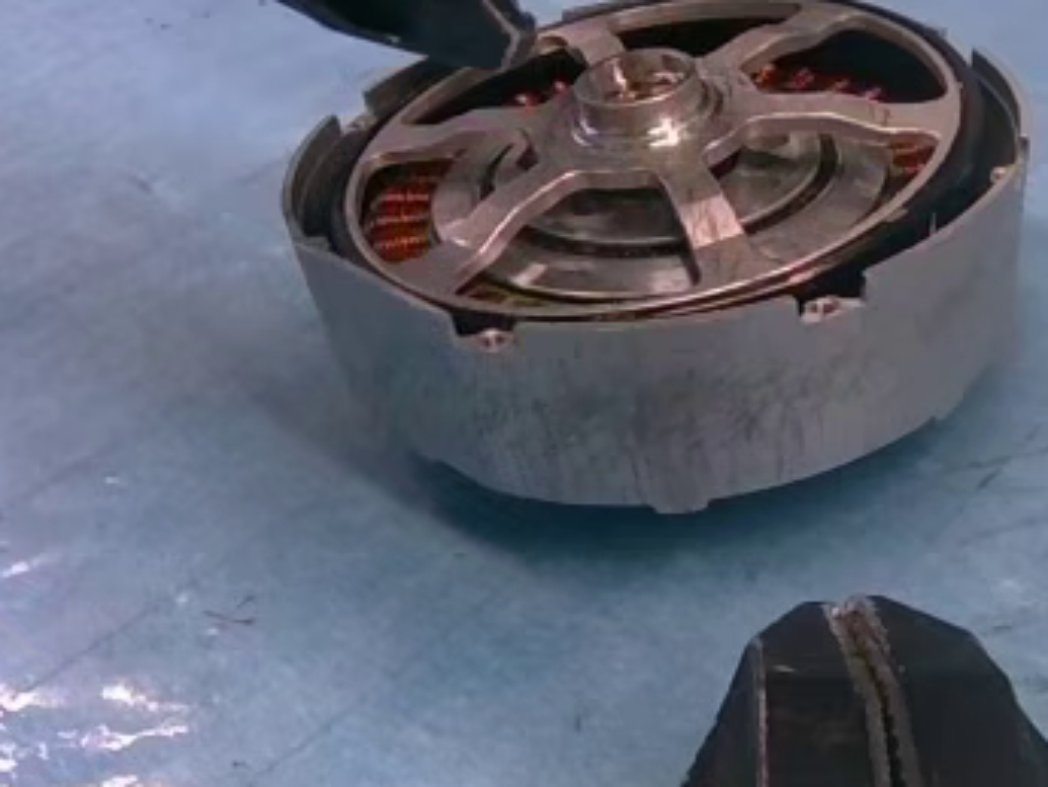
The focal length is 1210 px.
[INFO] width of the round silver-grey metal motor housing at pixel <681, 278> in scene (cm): 9
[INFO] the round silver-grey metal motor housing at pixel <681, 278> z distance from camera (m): 0.14
